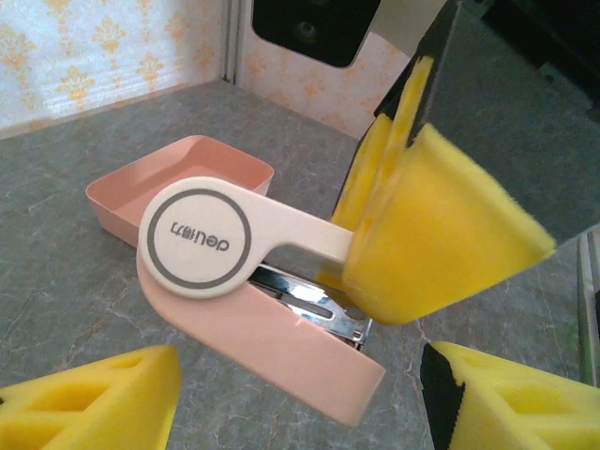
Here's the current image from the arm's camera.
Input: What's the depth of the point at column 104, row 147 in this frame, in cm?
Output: around 50.4 cm
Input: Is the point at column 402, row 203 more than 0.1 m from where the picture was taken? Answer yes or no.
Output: no
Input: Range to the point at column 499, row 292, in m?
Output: around 0.424 m
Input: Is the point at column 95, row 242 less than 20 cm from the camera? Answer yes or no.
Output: no
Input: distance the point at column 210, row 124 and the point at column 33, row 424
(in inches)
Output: around 23.4 in
